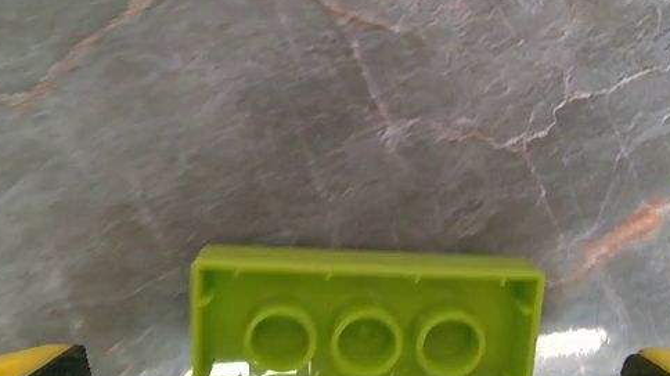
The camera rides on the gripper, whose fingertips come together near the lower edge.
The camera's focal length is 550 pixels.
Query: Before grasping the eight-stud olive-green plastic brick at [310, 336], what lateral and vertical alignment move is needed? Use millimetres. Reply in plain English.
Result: Jog 8 mm to the left and 2 mm up.
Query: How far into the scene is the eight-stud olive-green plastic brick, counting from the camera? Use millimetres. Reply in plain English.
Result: Close to 99 mm.
